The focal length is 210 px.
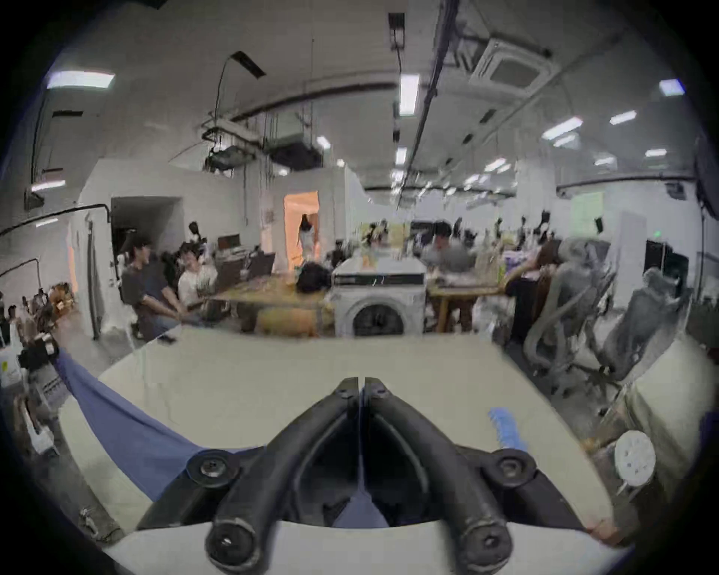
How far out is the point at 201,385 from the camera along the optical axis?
68.7 centimetres

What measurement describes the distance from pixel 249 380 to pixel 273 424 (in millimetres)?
297

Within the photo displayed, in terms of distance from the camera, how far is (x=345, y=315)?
4.300 feet

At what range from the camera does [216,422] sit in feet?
1.71

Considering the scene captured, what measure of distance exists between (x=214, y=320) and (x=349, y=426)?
1.74 meters

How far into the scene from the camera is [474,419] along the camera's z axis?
0.56m

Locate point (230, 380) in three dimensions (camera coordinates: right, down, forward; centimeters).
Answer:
(-56.0, 40.1, 76.0)

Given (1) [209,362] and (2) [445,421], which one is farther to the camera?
(1) [209,362]

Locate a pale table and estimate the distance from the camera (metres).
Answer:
(291,373), 0.871 metres

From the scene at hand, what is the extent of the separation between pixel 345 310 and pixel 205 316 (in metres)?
1.14

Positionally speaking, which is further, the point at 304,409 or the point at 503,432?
the point at 304,409

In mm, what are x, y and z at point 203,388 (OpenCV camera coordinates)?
(-652, 419, 670)

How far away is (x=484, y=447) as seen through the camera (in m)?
0.44

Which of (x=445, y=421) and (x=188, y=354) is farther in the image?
(x=188, y=354)

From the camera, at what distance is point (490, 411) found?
0.59 meters

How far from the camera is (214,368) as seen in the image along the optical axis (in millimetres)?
824

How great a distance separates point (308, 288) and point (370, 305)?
18.49 inches

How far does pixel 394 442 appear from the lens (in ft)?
0.20
